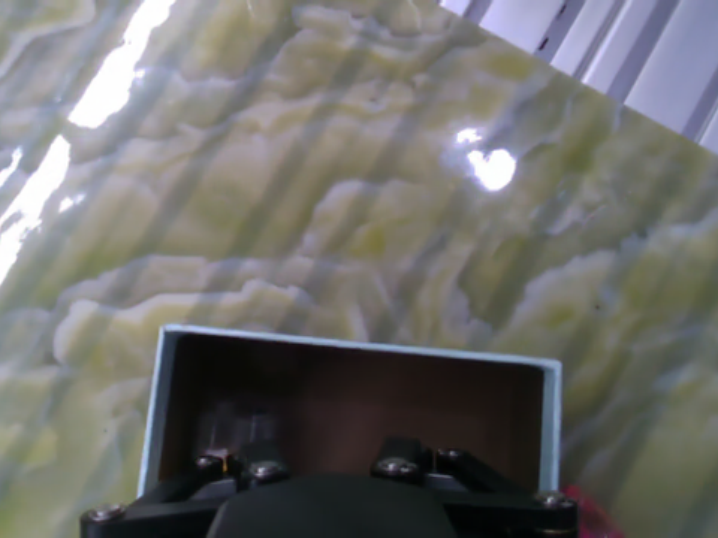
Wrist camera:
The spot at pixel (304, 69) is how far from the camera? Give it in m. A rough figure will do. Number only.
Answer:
0.33
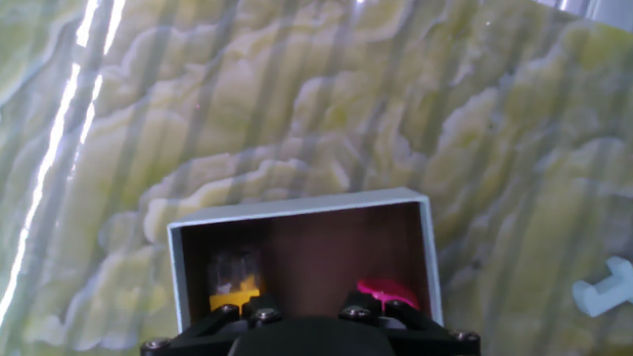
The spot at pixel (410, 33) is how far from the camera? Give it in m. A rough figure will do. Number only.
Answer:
0.32
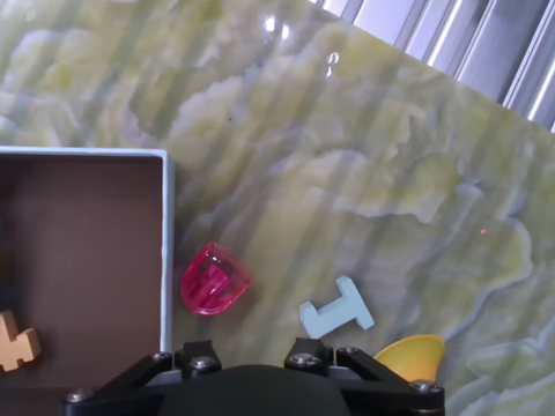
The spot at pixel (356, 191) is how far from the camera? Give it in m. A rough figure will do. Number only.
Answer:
0.35
